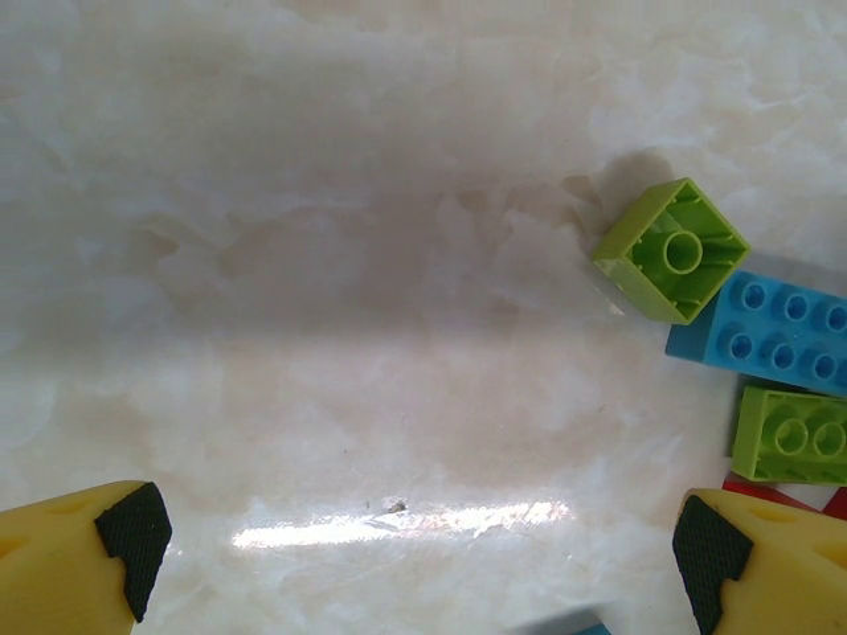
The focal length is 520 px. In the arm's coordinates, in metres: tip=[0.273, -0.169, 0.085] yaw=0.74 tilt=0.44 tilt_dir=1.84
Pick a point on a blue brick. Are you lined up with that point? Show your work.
Blue brick: pixel (781, 332)
Where the gripper would land: (369, 415)
Error right in the image ≈ 0.130 m
Error up in the image ≈ 0.027 m
Image right, in the arm's axes = (cos(yaw), sin(yaw)) = (cos(0.74), sin(0.74)) = (0.738, 0.674)
Image up, in the arm's axes = (-sin(yaw), cos(yaw)) = (-0.674, 0.738)
Move = error right × image right + error up × image up = 0.130 × (0.738, 0.674) + 0.027 × (-0.674, 0.738) = (0.078, 0.108) m
New position = tip + move = (0.273, -0.169) + (0.078, 0.108) = (0.351, -0.061) m
Length of the move = √(0.078² + 0.108²) = 0.133 m
Lined up (within 0.02 m)? 0.133 ≥ 0.02, so no
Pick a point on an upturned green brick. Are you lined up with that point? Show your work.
Upturned green brick: pixel (671, 250)
Where the gripper would land: (369, 415)
Error right in the image ≈ 0.092 m
Error up in the image ≈ 0.052 m
Image right, in the arm's axes = (cos(yaw), sin(yaw)) = (cos(0.74), sin(0.74)) = (0.738, 0.674)
Image up, in the arm's axes = (-sin(yaw), cos(yaw)) = (-0.674, 0.738)
Move = error right × image right + error up × image up = 0.092 × (0.738, 0.674) + 0.052 × (-0.674, 0.738) = (0.033, 0.100) m
New position = tip + move = (0.273, -0.169) + (0.033, 0.100) = (0.306, -0.069) m
Length of the move = √(0.033² + 0.100²) = 0.105 m
Lined up (within 0.02 m)? 0.105 ≥ 0.02, so no
